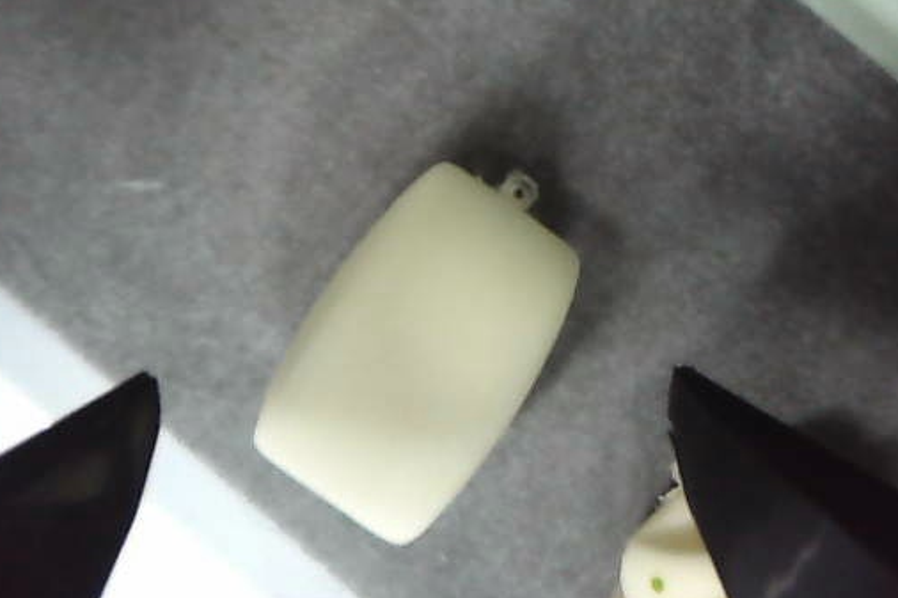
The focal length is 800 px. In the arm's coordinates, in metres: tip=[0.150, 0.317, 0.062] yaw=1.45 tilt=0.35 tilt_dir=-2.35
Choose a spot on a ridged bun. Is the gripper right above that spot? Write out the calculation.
Ridged bun: pixel (684, 590)
Where the gripper would land: (419, 397)
Error right in the picture ≈ 0.042 m
Error up in the picture ≈ -0.038 m
Picture right, in the arm's axes = (cos(yaw), sin(yaw)) = (cos(1.45), sin(1.45)) = (0.121, 0.993)
Picture up, in the arm's axes = (-sin(yaw), cos(yaw)) = (-0.993, 0.121)
Move = error right × picture right + error up × picture up = 0.042 × (0.121, 0.993) + (-0.038) × (-0.993, 0.121) = (0.043, 0.037) m
Goal = tip + move = (0.150, 0.317) + (0.043, 0.037) = (0.193, 0.354) m
Length of the move = √(0.043² + 0.037²) = 0.057 m
Lined up (within 0.02 m)? 0.057 ≥ 0.02, so no
